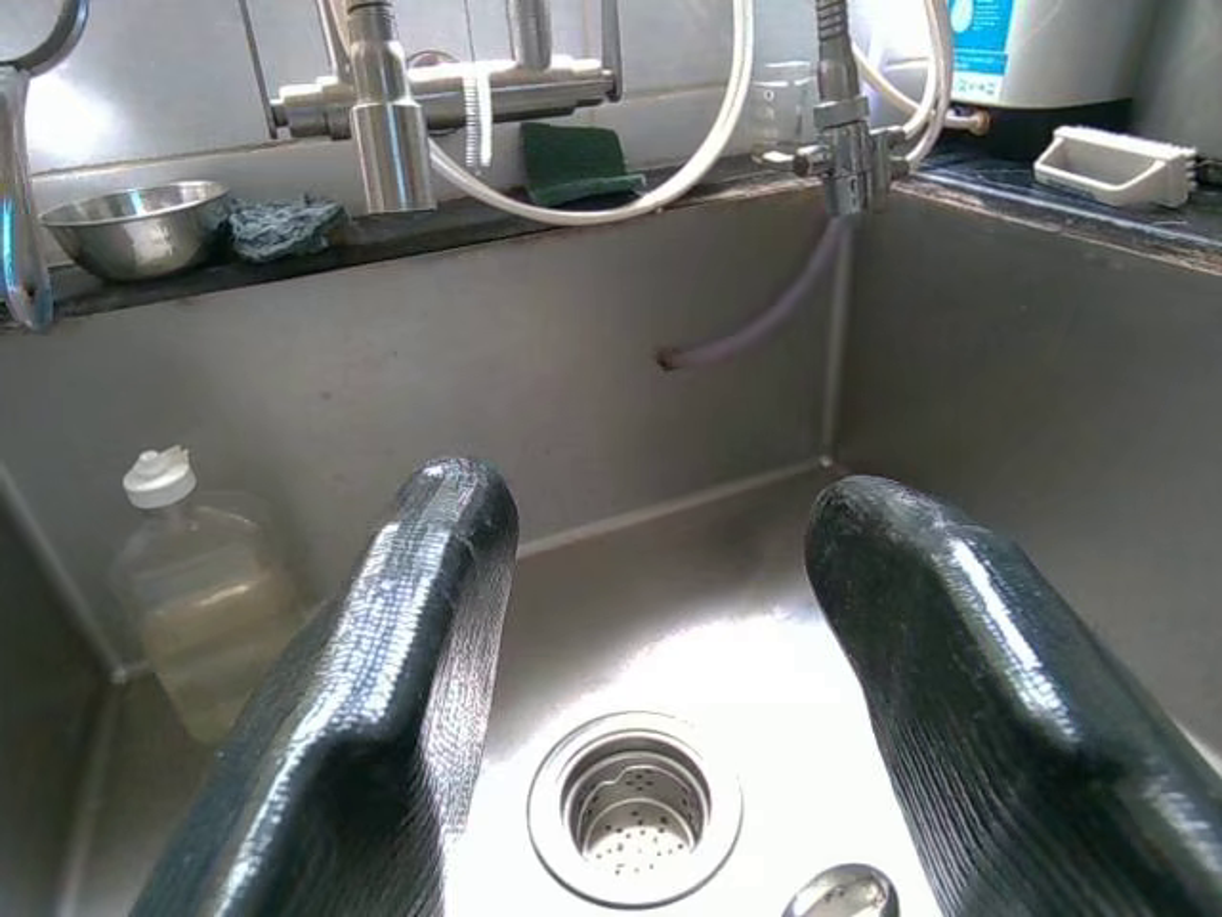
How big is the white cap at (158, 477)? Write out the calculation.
Real size ≈ 2.6 cm
Endpoints: (150, 452), (167, 505)
Size in pixels = √((167 − 150)² + (505 − 452)²) = 56 px
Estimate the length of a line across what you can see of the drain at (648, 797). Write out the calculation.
Real size ≈ 9.6 cm
Endpoints: (558, 880), (698, 752)
Size in pixels = √((698 − 558)² + (880 − 752)²) = 190 px
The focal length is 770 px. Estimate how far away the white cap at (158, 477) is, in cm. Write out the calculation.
Distance = focal length × real size ÷ size in pixels = 770 × 2.6 ÷ 56 = 35.8 cm
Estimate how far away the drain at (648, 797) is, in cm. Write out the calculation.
Distance = focal length × real size ÷ size in pixels = 770 × 9.6 ÷ 190 = 38.9 cm
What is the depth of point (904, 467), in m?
0.53
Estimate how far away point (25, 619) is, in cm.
37.8
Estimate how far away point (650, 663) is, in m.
0.47
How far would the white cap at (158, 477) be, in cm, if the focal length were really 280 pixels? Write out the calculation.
Distance = focal length × real size ÷ size in pixels = 280 × 2.6 ÷ 56 = 13.0 cm
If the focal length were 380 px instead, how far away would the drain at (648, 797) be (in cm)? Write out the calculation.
Distance = focal length × real size ÷ size in pixels = 380 × 9.6 ÷ 190 = 19.2 cm
